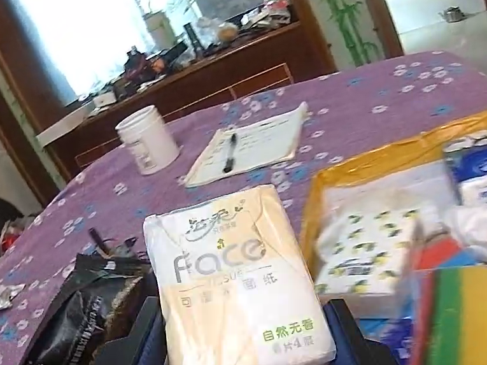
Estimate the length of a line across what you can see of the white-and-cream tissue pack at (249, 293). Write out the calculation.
True span ≈ 4.3 cm
Endpoints: (164, 317), (311, 276)
Apparent span = √((311 - 164)² + (317 - 276)²) = 153 px
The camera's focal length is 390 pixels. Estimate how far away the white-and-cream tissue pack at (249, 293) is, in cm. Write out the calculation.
Depth = focal length · true span / apparent span = 390 · 4.3 / 153 = 11.0 cm
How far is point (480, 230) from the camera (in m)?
0.207
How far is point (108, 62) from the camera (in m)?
1.601
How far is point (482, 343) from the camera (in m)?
0.130
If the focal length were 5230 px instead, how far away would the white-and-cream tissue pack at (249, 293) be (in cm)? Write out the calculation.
Depth = focal length · true span / apparent span = 5230 · 4.3 / 153 = 147.0 cm
